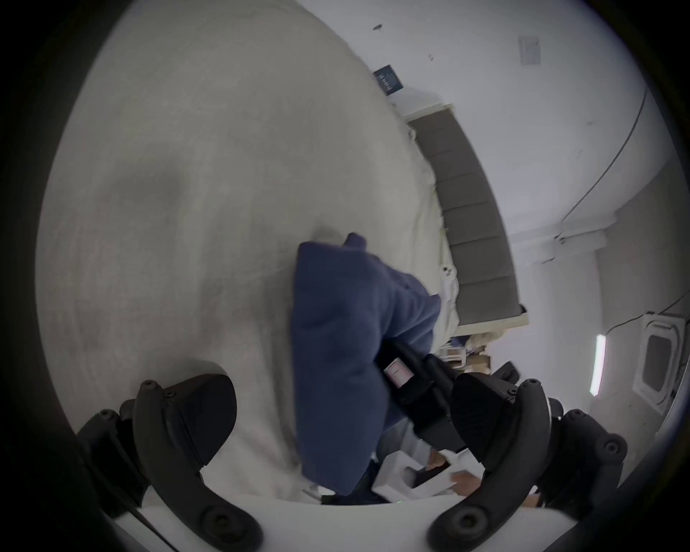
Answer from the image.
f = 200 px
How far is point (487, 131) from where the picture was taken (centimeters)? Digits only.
98.0
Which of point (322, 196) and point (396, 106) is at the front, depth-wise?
point (322, 196)
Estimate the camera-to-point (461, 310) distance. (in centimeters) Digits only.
71.8
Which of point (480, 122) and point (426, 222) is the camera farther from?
point (480, 122)
